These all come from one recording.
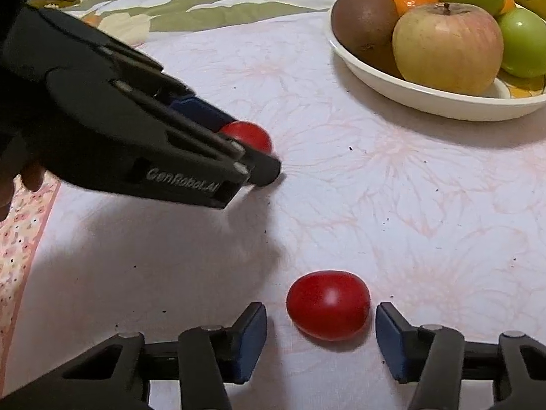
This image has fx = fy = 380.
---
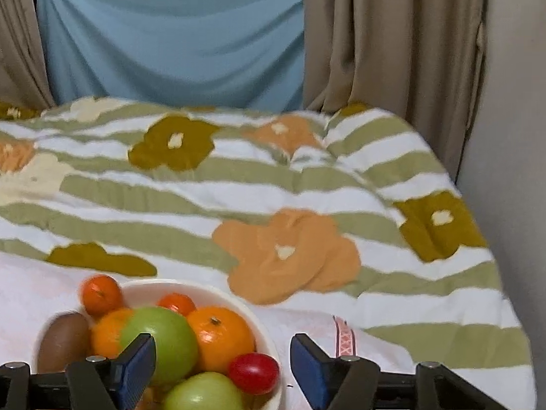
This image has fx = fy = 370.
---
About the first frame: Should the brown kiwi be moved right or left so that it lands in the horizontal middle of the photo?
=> Left.
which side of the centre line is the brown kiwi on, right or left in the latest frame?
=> Left.
